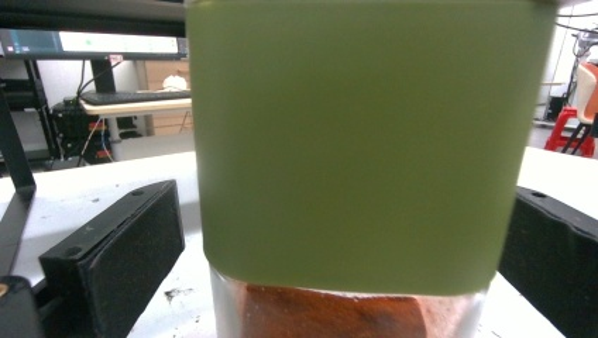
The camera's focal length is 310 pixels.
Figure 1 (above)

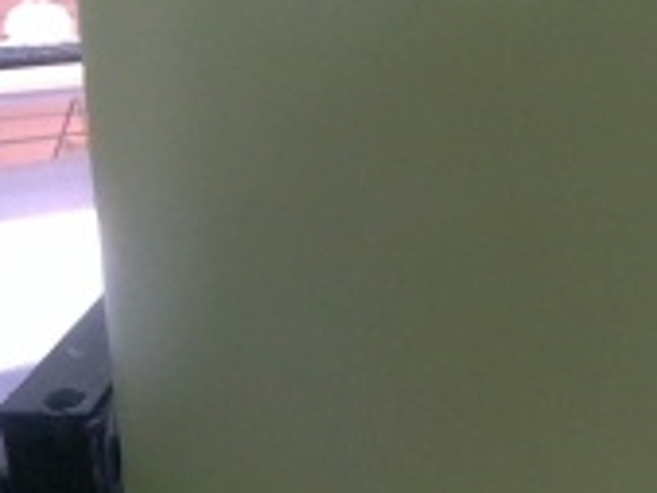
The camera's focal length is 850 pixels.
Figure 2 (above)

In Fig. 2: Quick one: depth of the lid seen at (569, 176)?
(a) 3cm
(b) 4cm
(b)
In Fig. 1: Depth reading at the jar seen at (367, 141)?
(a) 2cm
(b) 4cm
(b)
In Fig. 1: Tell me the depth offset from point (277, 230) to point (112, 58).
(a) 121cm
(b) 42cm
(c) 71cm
(a)
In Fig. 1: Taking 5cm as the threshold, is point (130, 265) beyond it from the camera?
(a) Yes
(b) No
(a)
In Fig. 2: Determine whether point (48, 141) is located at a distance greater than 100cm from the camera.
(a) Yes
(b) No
(a)
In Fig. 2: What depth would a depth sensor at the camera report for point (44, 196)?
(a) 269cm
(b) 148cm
(b)
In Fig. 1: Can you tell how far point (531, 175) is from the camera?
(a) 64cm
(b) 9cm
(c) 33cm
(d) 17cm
(c)
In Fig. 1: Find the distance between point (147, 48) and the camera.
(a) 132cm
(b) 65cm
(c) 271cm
(a)
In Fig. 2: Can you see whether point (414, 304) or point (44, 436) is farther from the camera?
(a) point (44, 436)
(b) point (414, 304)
(a)
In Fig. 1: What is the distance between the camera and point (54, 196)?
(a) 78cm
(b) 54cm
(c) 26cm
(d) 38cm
(c)
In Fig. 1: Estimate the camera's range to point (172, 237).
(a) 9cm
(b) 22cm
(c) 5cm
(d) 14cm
(a)
